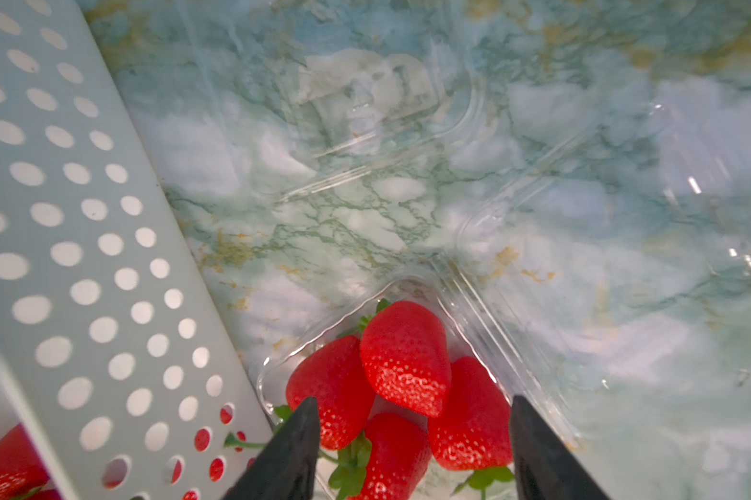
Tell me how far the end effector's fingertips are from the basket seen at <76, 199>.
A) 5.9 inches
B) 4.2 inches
A
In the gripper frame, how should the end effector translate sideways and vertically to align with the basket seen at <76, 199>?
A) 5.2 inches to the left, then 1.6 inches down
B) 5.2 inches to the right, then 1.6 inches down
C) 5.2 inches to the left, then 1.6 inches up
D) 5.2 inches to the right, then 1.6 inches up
C
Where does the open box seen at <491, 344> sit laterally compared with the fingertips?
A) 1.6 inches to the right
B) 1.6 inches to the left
A
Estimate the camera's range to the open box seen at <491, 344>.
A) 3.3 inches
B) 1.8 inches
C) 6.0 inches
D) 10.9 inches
C
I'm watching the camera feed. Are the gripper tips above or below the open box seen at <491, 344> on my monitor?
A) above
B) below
B
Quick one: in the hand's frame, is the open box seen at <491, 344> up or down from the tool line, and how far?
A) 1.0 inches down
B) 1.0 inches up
A
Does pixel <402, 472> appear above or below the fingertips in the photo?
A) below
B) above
A
